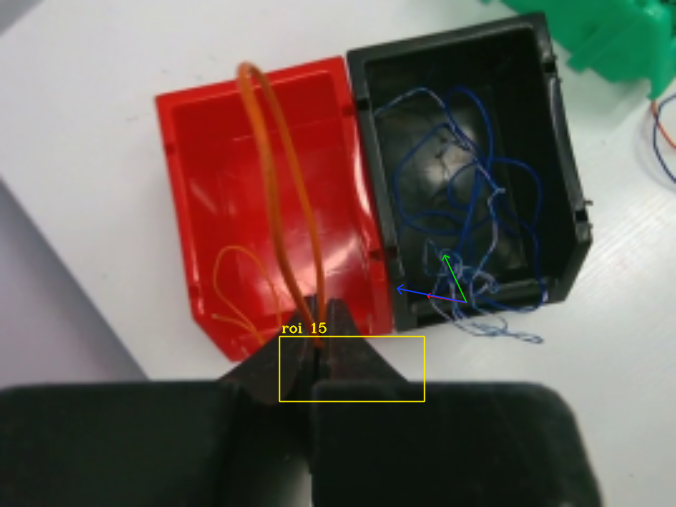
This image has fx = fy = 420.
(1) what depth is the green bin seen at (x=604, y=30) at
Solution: 267 mm
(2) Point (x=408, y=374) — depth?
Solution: 317 mm
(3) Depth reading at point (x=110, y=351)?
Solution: 334 mm
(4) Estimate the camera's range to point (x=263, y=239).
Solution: 319 mm
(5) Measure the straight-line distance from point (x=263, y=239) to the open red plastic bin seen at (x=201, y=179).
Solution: 67 mm
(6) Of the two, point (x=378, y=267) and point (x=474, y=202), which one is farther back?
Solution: point (x=474, y=202)
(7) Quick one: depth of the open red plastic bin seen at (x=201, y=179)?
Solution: 274 mm
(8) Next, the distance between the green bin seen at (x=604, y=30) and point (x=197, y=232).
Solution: 291 mm
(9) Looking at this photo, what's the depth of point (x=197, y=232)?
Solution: 258 mm
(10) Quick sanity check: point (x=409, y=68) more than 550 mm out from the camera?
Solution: nope
